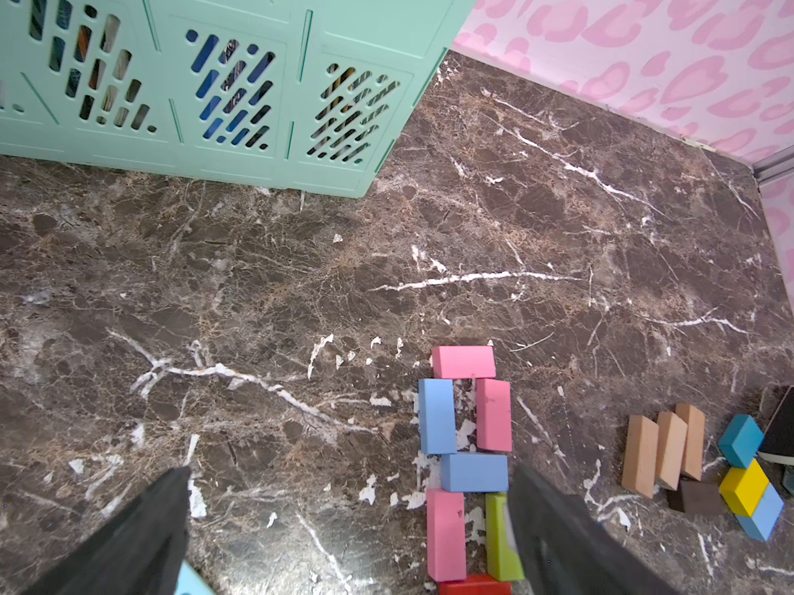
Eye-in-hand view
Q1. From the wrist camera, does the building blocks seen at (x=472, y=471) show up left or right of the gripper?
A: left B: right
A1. B

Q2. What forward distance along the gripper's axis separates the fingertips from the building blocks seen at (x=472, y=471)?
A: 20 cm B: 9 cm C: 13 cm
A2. C

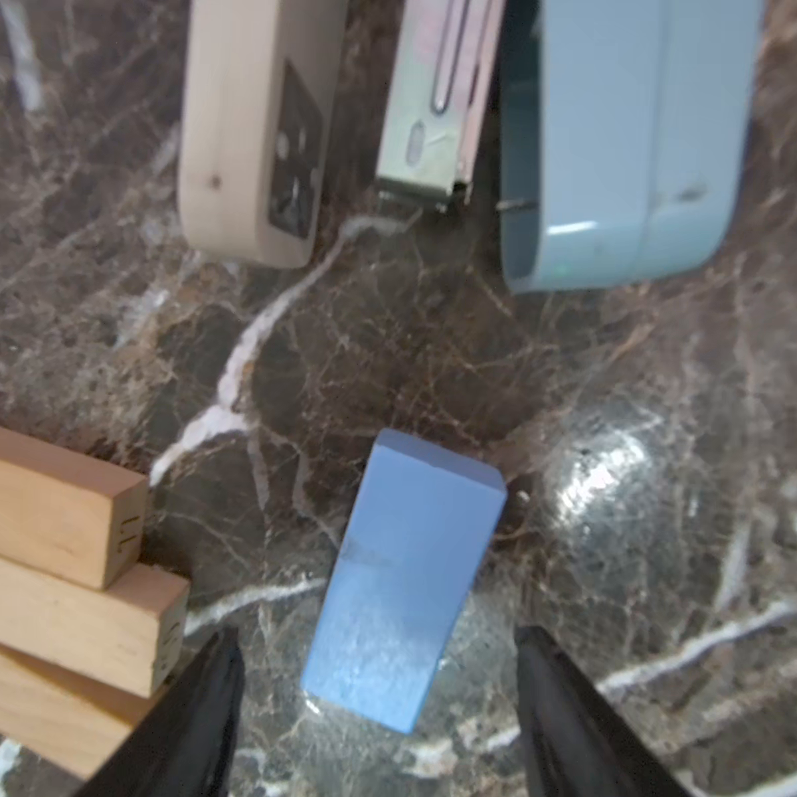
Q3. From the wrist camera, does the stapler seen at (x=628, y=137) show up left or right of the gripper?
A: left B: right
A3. B

